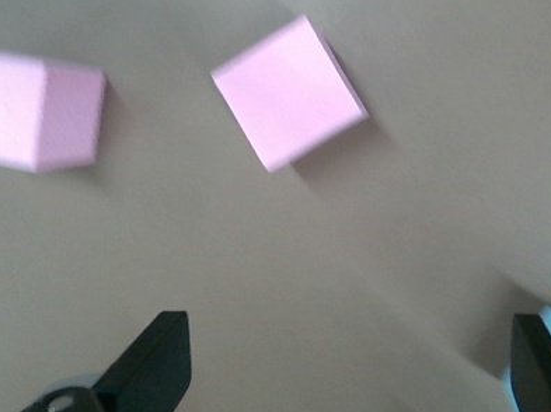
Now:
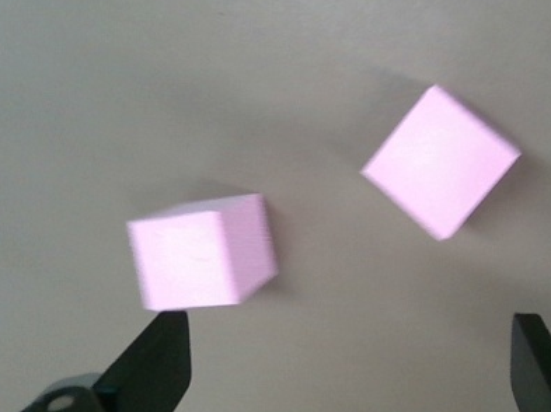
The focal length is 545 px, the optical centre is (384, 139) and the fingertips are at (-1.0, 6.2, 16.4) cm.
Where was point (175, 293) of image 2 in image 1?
out of view
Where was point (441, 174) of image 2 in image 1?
[282, 103]
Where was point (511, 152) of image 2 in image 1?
[354, 106]
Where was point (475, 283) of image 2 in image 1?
[283, 223]
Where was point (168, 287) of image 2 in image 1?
out of view
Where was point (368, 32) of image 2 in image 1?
out of view
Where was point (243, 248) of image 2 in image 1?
[61, 115]
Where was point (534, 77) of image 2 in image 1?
[406, 54]
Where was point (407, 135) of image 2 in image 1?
[263, 54]
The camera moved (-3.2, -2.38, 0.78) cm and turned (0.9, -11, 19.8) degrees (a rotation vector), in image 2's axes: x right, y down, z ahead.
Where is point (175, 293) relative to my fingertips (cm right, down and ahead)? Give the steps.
Same point in image 1: out of view, so can't triangulate
Depth ≈ 33.8 cm
Right of the camera ≈ -13.0 cm
Down from the camera ≈ 9.7 cm
Offset = (right, down, depth) - fingertips = (-13.0, 9.7, 33.8) - (-1.0, 6.2, 16.4) = (-12.0, 3.5, 17.4) cm
Would the fingertips close on that exact spot? no
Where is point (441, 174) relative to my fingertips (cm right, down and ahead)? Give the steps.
Same point in image 1: (282, 103)
Lens distortion: small
Corrected for the turn = (282, 103) rotated by (-0.9, 11, -19.8) degrees = (381, 130)
Disparity in x = 381 - 441 = -60 px
Pixels from centre = 381 - 384 = -3 px
Depth = (focal length · move right - pixels from centre · move ahead) / disparity = (545 · (-3.2) - (-3) · 0.78) / (-60) = (-1744 - (-2.34)) / (-60) = -1741.66 / (-60) = 29.0 cm
Right of the camera = (x - centre x) · depth / focal length = (441 - 384) · 29.0 / 545 = 3.0 cm
Down from the camera = (y - centre y) · depth / focal length = (174 - 139) · 29.0 / 545 = 1.9 cm
Offset = (right, down, depth) - fingertips = (3.0, 1.9, 29.0) - (-1.0, 6.2, 16.4) = (4.0, -4.3, 12.6) cm
Would the fingertips close on that exact spot? no
